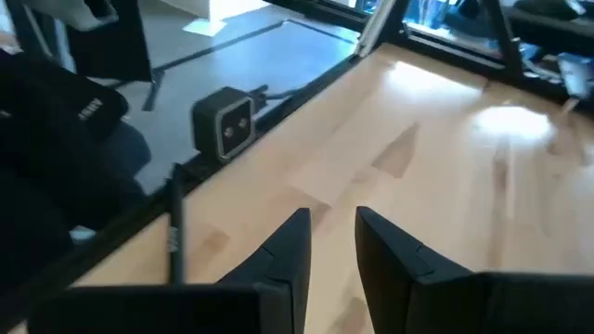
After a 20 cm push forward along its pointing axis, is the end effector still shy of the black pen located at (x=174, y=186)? no
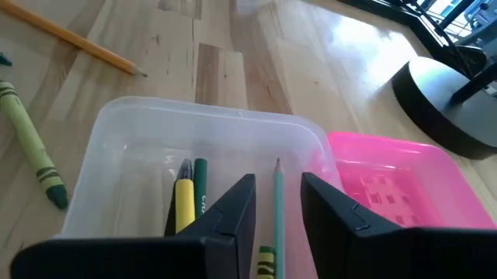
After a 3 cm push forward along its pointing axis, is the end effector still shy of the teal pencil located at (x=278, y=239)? no
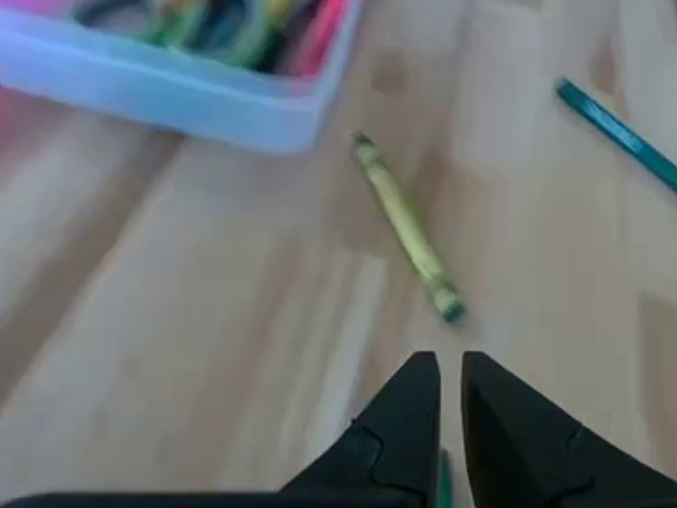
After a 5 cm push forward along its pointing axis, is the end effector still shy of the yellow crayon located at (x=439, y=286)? yes
